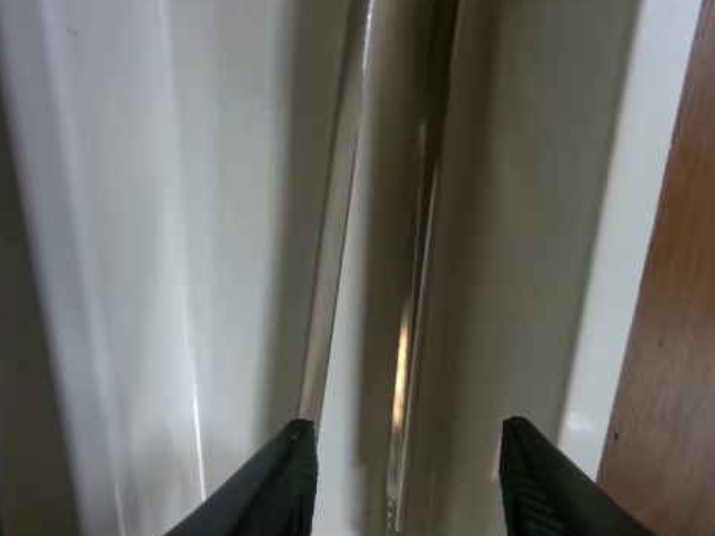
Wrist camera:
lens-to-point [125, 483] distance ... 5.4 inches
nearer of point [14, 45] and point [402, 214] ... Point [14, 45]
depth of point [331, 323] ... 5.6 inches
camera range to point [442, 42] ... 4.9 inches
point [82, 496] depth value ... 5.3 inches
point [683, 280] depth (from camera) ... 7.4 inches
